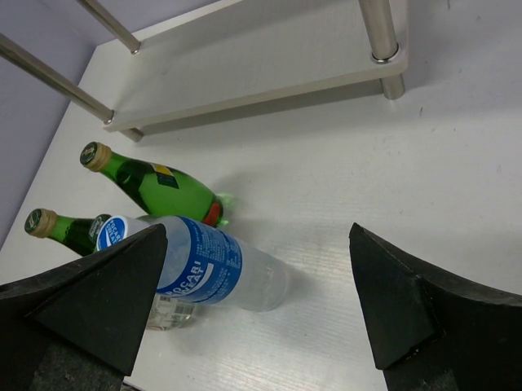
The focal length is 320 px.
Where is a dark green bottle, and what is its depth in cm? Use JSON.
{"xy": [164, 191], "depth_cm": 35.0}
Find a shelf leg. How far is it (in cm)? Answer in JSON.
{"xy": [379, 28], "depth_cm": 30.0}
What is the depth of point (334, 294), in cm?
32.8
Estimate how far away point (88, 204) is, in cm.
60.5
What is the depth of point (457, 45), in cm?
36.9
